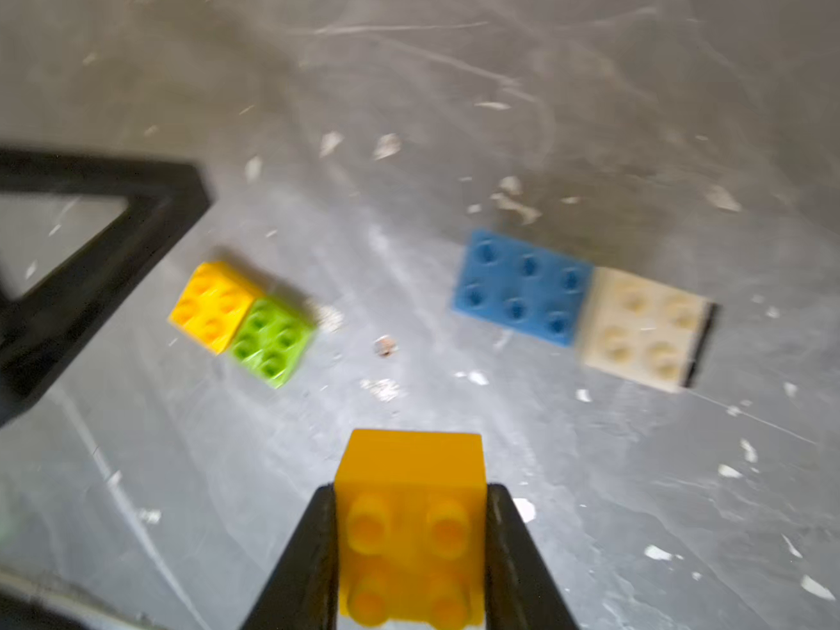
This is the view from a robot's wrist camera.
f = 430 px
- Moving at the same steady speed straight from the camera, which could the gripper reach first, the lime green brick seen at (x=272, y=337) or the yellow lego brick seen at (x=409, y=481)?
= the yellow lego brick
- If this photo were converted to a disparity image with closer points shown lighter, which would be darker, the lime green brick seen at (x=272, y=337) or the yellow lego brick seen at (x=409, y=481)?
= the lime green brick
- Between the lime green brick seen at (x=272, y=337) and the yellow lego brick seen at (x=409, y=481), which would max() with key set to pixel x return, the lime green brick seen at (x=272, y=337) or the yellow lego brick seen at (x=409, y=481)?
= the yellow lego brick
- If paper is unrolled rightward across the image from beyond both, which of the lime green brick seen at (x=272, y=337) or the blue brick seen at (x=524, y=286) vanishes under it first?
= the lime green brick
